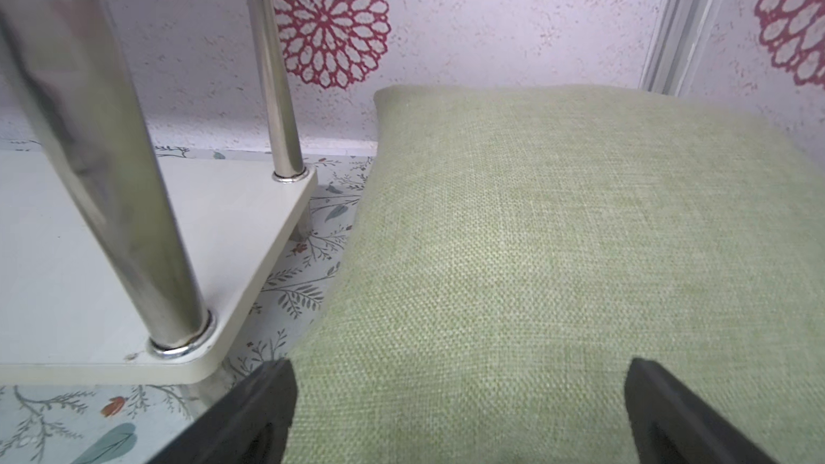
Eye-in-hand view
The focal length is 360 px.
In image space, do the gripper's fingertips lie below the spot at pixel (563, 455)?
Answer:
no
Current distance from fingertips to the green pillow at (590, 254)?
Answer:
10.0 centimeters
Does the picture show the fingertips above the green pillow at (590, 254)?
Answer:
no
